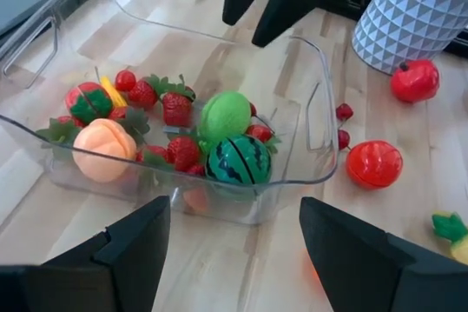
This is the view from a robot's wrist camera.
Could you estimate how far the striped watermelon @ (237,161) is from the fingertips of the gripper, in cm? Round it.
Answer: 13 centimetres
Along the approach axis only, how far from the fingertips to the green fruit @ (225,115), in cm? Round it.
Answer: 19 centimetres
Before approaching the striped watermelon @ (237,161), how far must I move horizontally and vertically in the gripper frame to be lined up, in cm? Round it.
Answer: 1 centimetre right, then 3 centimetres down
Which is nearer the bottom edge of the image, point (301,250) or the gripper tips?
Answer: point (301,250)
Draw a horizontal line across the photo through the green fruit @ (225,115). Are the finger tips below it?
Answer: yes
